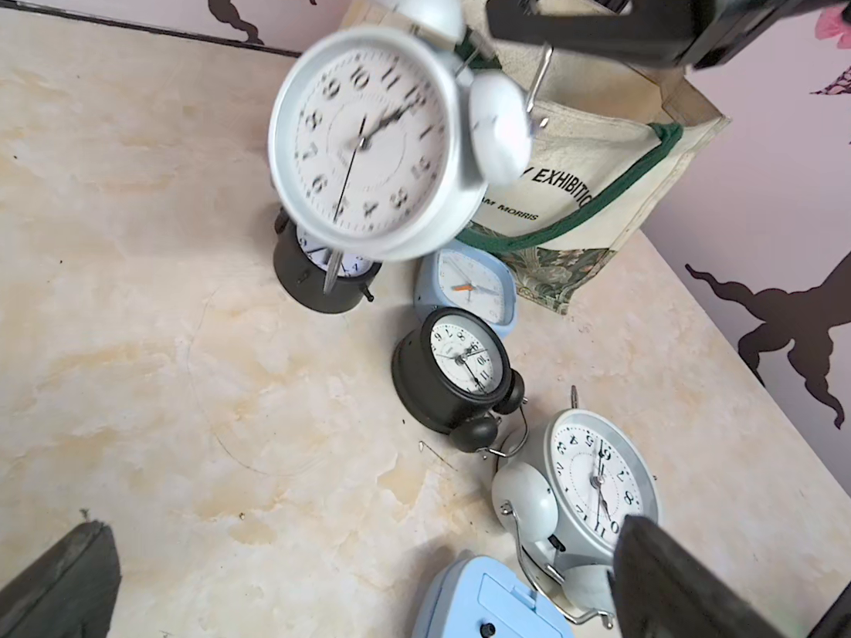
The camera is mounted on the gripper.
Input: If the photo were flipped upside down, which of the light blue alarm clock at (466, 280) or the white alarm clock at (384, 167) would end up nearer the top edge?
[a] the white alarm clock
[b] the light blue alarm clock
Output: [b] the light blue alarm clock
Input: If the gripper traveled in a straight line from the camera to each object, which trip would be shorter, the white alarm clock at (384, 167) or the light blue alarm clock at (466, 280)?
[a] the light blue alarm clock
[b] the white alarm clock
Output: [b] the white alarm clock
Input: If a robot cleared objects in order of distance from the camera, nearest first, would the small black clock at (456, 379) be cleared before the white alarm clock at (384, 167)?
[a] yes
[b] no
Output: [b] no
